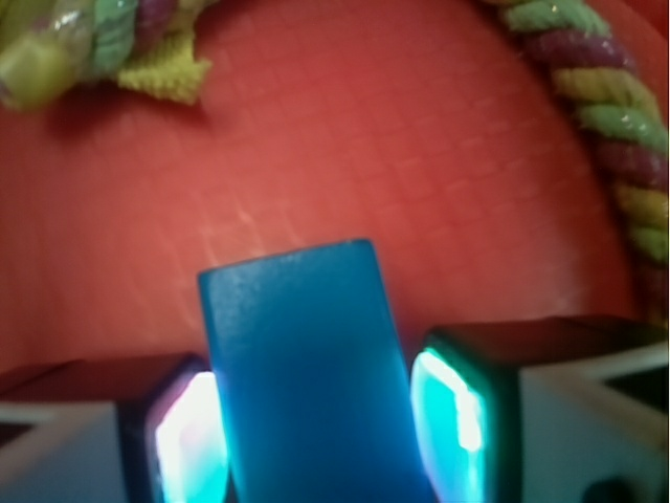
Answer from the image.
The camera sees the surface at column 233, row 93 at a depth of 7.6 centimeters.
The camera sees the surface at column 182, row 230 at a depth of 7.2 centimeters.
The camera sees the surface at column 206, row 130 at a depth of 7.5 centimeters.
The camera sees the surface at column 199, row 94 at a depth of 7.5 centimeters.
The camera sees the surface at column 98, row 171 at a depth of 7.2 centimeters.
The camera sees the surface at column 246, row 228 at a depth of 7.3 centimeters.
The picture puts the surface at column 456, row 190 at a depth of 7.8 centimeters.
